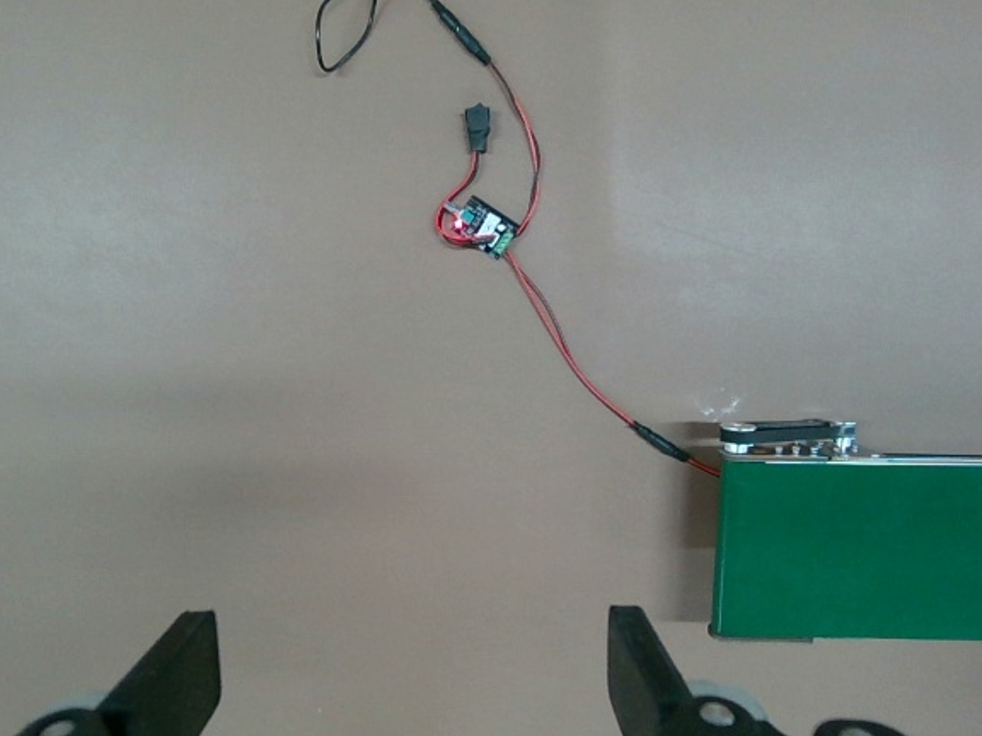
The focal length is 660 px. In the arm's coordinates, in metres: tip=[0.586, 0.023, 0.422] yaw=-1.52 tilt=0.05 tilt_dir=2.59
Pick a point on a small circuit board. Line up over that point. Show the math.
Small circuit board: at (485, 225)
Spot straight below the gripper: (461, 380)
Offset right in the picture ~ 0.023 m
Offset up in the picture ~ 0.135 m
Picture right, in the arm's axes = (cos(yaw), sin(yaw)) = (cos(-1.52), sin(-1.52)) = (0.051, -0.999)
Picture up, in the arm's axes = (-sin(yaw), cos(yaw)) = (0.999, 0.051)
Move = offset right * picture right + offset up * picture up = 0.023 * (0.051, -0.999) + 0.135 * (0.999, 0.051) = (0.136, -0.016) m
New position = tip + move = (0.586, 0.023) + (0.136, -0.016) = (0.722, 0.007) m
Distance to move = sqrt(0.136**2 + (-0.016)**2) = 0.137 m
Already lined up (within 0.02 m)? 0.137 >= 0.02, so no
